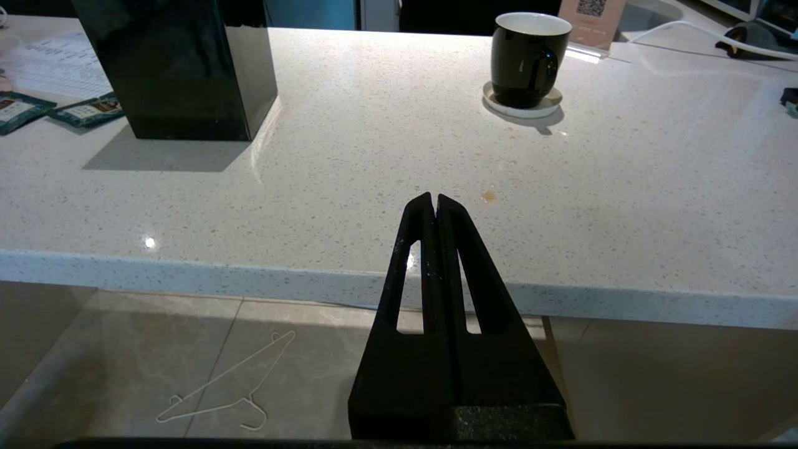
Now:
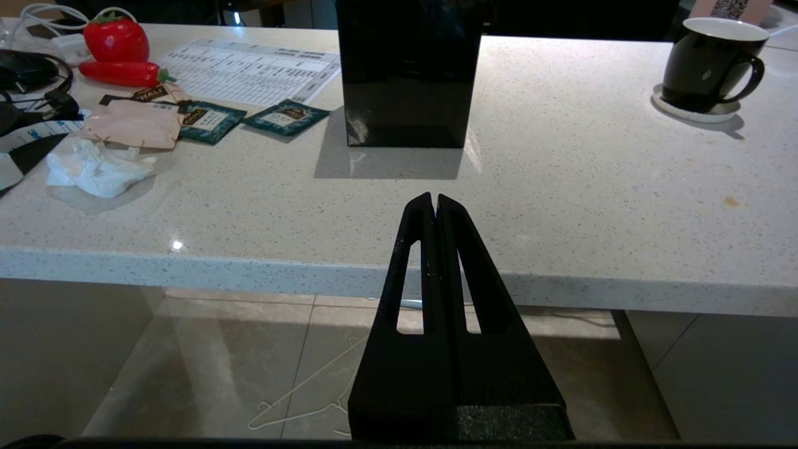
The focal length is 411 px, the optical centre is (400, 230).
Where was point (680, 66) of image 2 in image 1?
[498, 60]
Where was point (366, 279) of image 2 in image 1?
[72, 267]
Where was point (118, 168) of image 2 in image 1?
out of view
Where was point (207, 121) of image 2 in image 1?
[8, 112]
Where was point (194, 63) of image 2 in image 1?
[46, 55]
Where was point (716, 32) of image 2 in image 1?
[520, 26]
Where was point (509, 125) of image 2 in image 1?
[318, 118]
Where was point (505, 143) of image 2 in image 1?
[300, 137]
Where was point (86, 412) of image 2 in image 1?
out of view
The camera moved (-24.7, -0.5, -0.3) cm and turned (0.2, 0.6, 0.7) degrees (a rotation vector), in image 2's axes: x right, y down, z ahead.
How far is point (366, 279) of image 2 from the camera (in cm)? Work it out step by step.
Match in image 1: (72, 267)
Lens distortion: small
Without the rotation = (72, 267) rotated by (-0.2, -0.6, -0.7) degrees = (65, 273)
Shift in x = 65 - 366 = -301 px
Pixels from centre = 65 - 400 = -335 px
Depth = (focal length × move right - pixels from centre × move ahead) / shift = (411 × (-24.7) - (-335) × (-0.3)) / (-301) = (-10151.7 - 100.5) / (-301) = -10252.2 / (-301) = 34.1 cm
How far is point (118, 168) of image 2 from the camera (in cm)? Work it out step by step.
Match in image 1: out of view, so can't triangulate
Depth ≈ 37.2 cm
